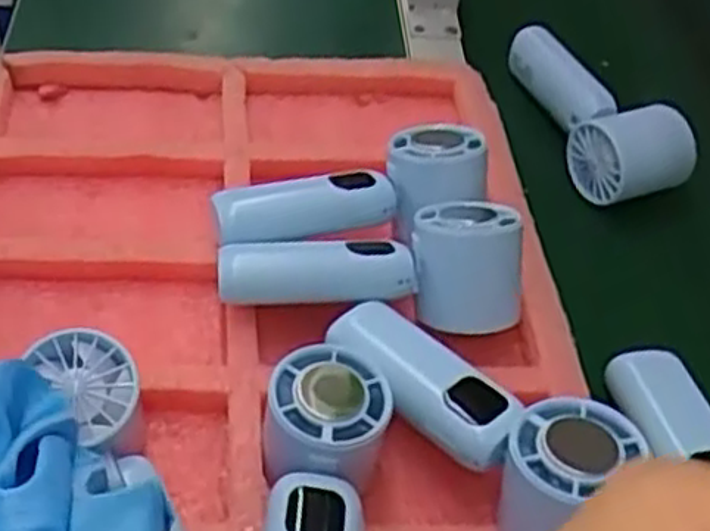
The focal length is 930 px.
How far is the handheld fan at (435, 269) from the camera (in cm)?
46.6
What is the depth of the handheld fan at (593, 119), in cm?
59.6
